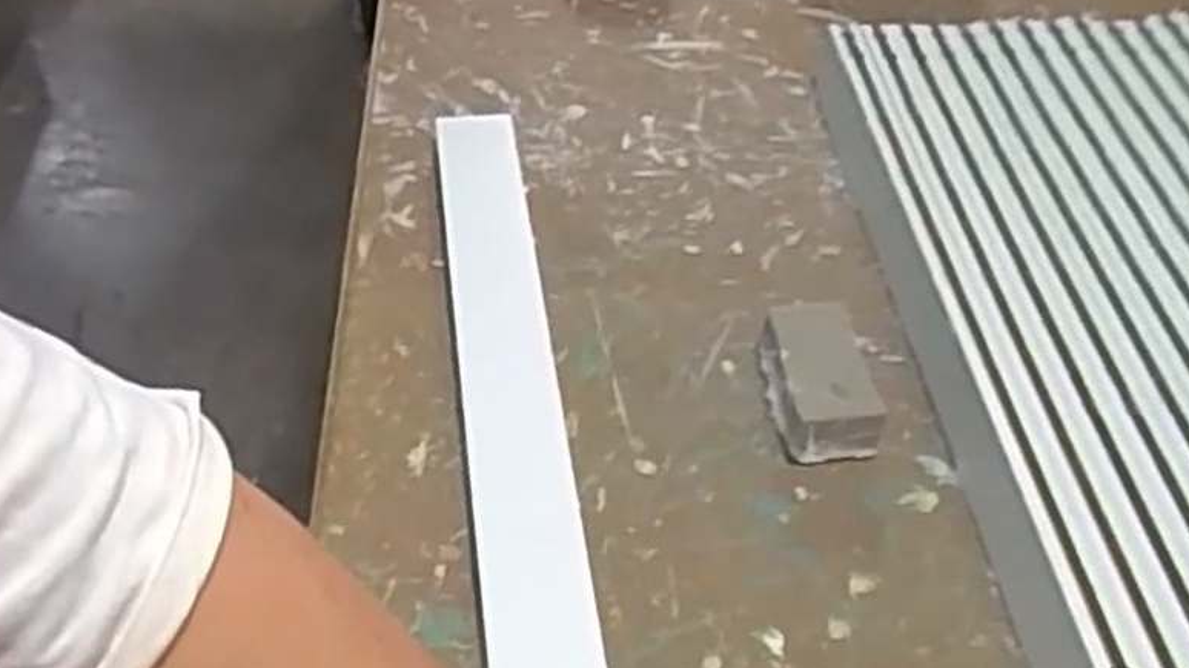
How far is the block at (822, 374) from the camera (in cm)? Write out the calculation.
Opposite edges: (820, 302), (820, 466)
Real size ≈ 6.8 cm
Size in pixels = 466 − 302 = 164 px
Focal length ≈ 1210 px
Depth = focal length × real size / size in pixels = 1210 × 6.8 / 164 = 50.2 cm
